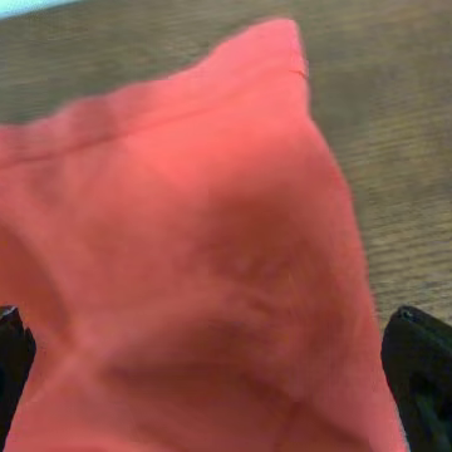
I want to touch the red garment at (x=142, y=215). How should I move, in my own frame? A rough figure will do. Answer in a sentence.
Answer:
The end effector reaches the red garment with its fingertips after moving 2 centimeters to the left, 2 centimeters up and 6 centimeters forward.
